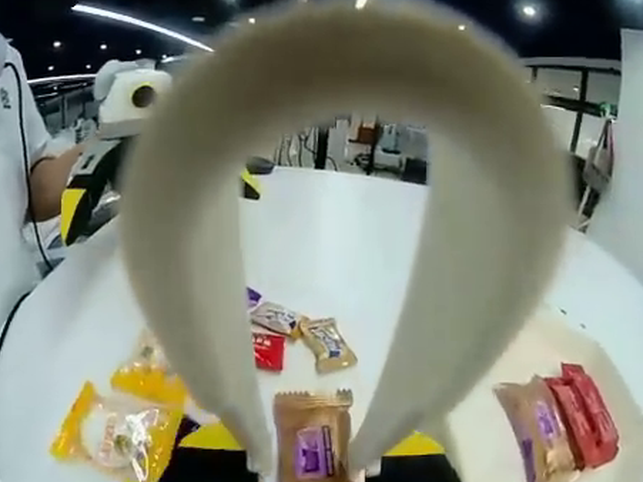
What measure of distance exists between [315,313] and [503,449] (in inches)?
6.51

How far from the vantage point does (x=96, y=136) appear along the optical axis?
0.219m

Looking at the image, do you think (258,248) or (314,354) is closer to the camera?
(314,354)

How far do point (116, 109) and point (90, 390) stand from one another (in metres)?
0.230

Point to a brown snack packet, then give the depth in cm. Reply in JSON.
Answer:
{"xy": [315, 478], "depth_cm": 9.5}

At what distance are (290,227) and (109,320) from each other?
0.230m

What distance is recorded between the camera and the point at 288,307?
22.4 centimetres

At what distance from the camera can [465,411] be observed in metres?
0.147

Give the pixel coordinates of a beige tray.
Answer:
(616, 478)

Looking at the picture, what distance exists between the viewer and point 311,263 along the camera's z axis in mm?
290

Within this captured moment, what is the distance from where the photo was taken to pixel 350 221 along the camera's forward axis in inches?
15.85

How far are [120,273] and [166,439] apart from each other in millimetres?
187

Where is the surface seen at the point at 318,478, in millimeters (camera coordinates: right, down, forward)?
(0, 96, 95)

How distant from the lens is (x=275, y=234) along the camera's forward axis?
1.106ft

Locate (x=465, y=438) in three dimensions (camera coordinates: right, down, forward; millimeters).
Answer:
(85, 108, 130)

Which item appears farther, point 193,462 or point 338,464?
point 338,464

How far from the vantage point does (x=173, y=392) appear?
13.4 cm

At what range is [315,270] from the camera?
27.9 cm

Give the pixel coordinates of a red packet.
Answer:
(579, 414)

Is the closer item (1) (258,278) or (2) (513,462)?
(2) (513,462)
